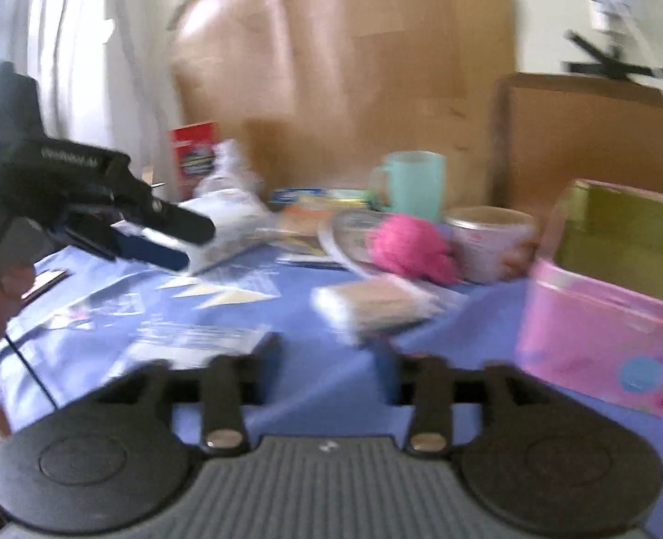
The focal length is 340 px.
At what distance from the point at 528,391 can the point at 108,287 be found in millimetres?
411

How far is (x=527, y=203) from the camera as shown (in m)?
0.444

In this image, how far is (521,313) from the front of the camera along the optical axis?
0.238 metres

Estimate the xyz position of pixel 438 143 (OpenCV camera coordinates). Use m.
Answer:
(0.176, -0.205, 0.516)

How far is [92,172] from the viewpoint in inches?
4.96

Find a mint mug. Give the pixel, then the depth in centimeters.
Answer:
(415, 186), 46.5 centimeters

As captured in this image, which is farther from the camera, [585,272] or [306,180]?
[306,180]

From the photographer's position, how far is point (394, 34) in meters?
0.462

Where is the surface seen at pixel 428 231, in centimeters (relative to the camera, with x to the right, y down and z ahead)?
(8.2, -3.1, 28.1)

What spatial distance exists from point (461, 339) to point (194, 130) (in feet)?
1.946

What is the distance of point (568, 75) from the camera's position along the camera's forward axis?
13.96 inches

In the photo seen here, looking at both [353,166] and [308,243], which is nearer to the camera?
[308,243]

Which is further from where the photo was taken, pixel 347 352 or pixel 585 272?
pixel 585 272

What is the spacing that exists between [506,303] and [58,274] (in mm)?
584

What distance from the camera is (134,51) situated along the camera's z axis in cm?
69.8

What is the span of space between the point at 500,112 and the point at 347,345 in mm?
416

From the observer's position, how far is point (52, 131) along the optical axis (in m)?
0.845

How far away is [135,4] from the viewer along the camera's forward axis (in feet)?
2.117
